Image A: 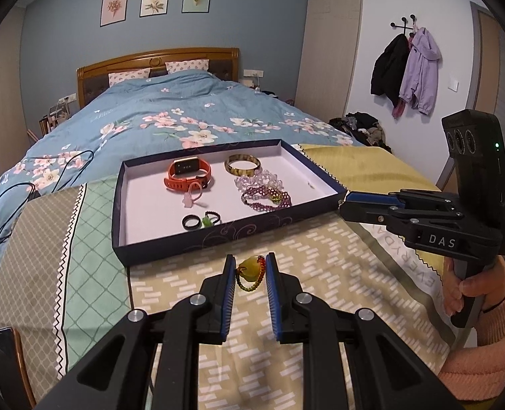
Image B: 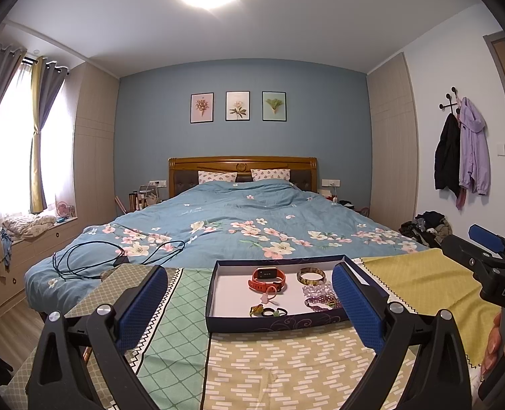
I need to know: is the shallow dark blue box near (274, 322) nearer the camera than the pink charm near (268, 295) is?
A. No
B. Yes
B

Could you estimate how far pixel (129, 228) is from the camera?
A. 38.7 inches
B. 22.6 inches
A

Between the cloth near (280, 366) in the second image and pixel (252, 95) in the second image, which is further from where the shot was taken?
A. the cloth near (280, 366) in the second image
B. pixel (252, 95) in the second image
B

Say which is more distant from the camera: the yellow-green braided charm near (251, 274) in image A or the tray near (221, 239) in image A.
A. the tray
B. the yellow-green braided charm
A

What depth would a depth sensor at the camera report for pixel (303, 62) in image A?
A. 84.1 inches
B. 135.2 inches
A

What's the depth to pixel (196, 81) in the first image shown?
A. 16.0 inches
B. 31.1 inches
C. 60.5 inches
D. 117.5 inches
C

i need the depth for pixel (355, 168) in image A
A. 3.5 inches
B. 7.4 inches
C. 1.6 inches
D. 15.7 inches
D

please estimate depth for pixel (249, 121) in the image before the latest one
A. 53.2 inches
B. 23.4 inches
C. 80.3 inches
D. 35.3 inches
D

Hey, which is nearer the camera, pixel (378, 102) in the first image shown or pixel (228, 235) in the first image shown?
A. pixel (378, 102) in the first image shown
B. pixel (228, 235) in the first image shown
B

